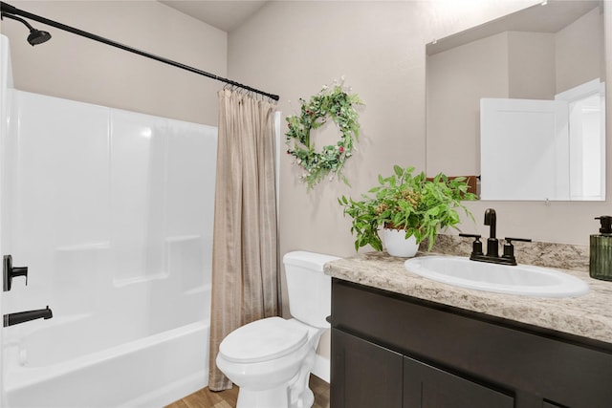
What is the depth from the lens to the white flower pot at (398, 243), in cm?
124.2
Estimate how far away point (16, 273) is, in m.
1.001
